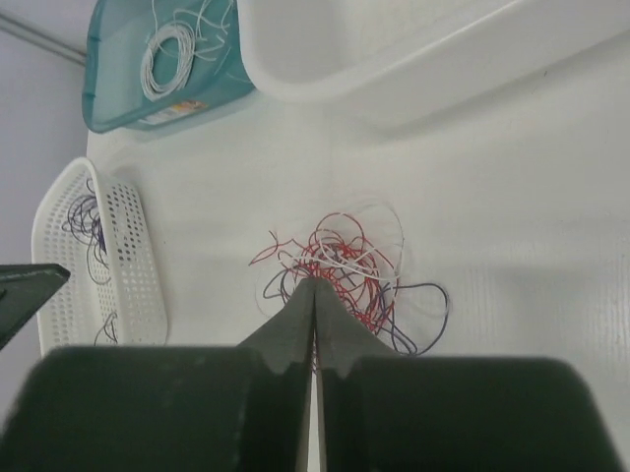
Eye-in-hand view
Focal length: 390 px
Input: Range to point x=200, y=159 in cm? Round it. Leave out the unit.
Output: 56
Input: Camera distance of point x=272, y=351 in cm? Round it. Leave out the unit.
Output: 8
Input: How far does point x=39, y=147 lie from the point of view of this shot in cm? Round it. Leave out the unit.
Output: 76
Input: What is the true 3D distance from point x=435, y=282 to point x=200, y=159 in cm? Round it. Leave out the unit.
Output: 38
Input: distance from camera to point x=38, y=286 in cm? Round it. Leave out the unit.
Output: 26
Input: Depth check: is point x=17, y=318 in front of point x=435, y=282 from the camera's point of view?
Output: yes
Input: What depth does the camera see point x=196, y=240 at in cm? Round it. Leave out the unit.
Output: 54
